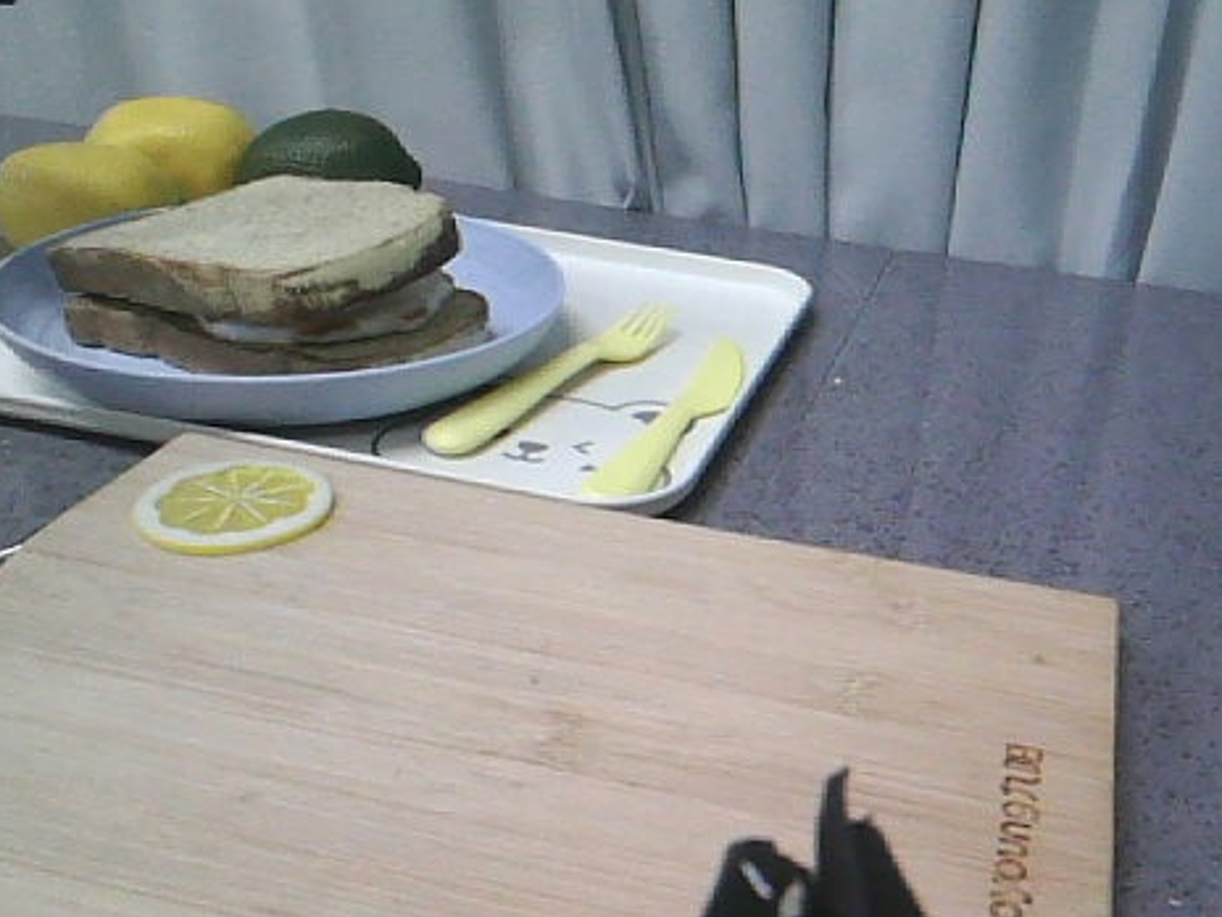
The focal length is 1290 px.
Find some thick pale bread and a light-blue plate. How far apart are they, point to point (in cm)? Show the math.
Thick pale bread: pixel (275, 251), depth ≈ 47.4 cm
Light-blue plate: pixel (496, 264), depth ≈ 62.8 cm
Difference across the image ≈ 5.6 cm
Depth difference = 62.8 - 47.4 = 15.4 cm
Total distance = √(difference across the image² + depth difference²) = √(5.6² + 15.4²) = 16.4 cm
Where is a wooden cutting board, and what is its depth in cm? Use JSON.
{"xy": [346, 820], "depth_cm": 30.7}
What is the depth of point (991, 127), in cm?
70.8
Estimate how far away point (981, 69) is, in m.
0.695
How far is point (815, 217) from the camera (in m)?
0.762
